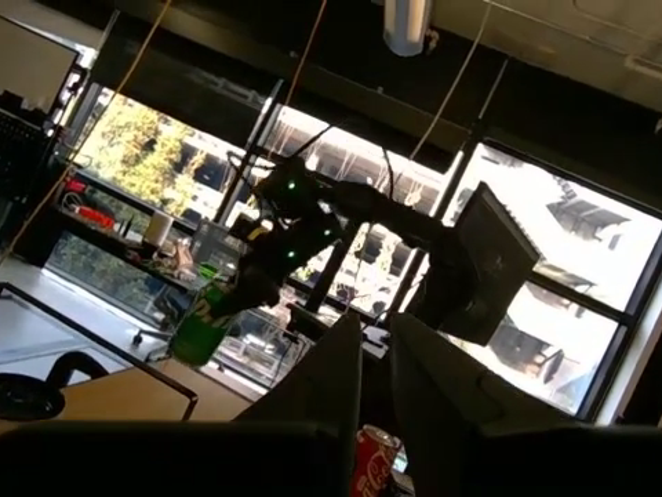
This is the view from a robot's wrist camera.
Relative to the camera, point 648,221 sits at a depth of 2.93 m.
The range from the camera to point 10,222 is 2.67 m.
The camera sees point 21,84 at a depth of 3.09 m.
The camera is separated from point 124,232 by 2.40 m.
The camera is separated from point 21,66 by 3.09 m.
Seen from the camera, point 597,278 lies at a depth of 2.98 m.
The camera is separated from point 419,75 by 3.06 m.
